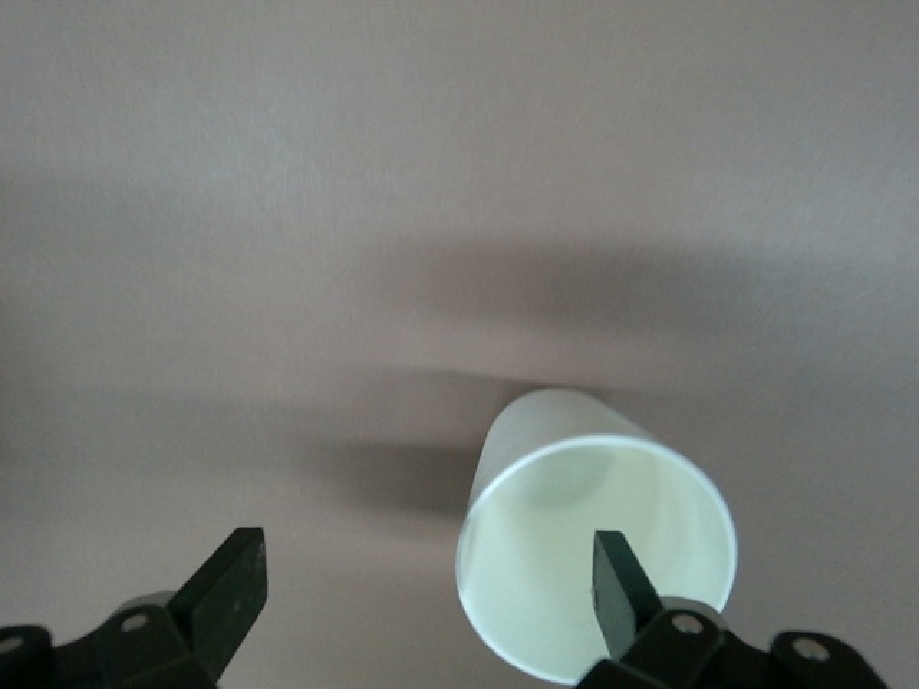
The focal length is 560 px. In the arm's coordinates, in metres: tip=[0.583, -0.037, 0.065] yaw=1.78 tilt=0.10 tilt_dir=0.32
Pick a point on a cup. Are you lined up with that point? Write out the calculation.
Cup: pixel (566, 472)
Spot straight below the gripper: (437, 467)
Offset right in the picture: about 0.054 m
Offset up in the picture: about -0.002 m
Picture right, in the arm's axes = (cos(yaw), sin(yaw)) = (cos(1.78), sin(1.78)) = (-0.208, 0.978)
Picture up, in the arm's axes = (-sin(yaw), cos(yaw)) = (-0.978, -0.208)
Move = offset right * picture right + offset up * picture up = 0.054 * (-0.208, 0.978) + (-0.002) * (-0.978, -0.208) = (-0.009, 0.053) m
Goal = tip + move = (0.583, -0.037) + (-0.009, 0.053) = (0.574, 0.016) m
Distance to move = sqrt((-0.009)^2 + 0.053^2) = 0.054 m
Lined up (within 0.02 m)? 0.054 >= 0.02, so no
